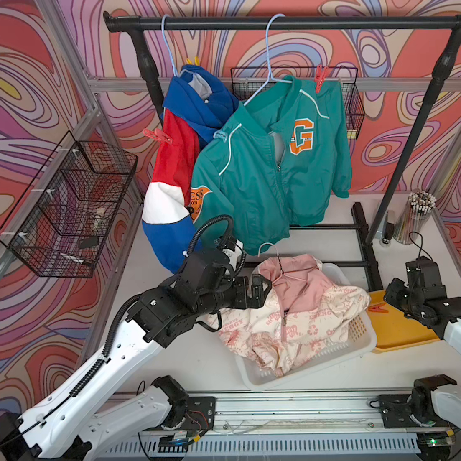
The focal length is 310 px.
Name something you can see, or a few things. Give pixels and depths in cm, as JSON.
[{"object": "red clothespin on green jacket", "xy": [321, 70], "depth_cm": 91.1}, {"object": "white perforated plastic basket", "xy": [359, 339], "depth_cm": 82.7}, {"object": "cup of pencils", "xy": [420, 205], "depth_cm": 94.6}, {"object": "red clothespin on blue jacket", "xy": [163, 136], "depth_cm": 54.6}, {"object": "black clothes rack", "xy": [370, 235], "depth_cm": 99.9}, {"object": "small black bottle", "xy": [389, 231], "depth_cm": 105.1}]
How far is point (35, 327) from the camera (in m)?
0.727
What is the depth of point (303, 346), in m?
0.832
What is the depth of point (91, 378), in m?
0.413
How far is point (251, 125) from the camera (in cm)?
60.4
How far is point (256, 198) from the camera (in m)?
0.756
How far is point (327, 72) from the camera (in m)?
0.915
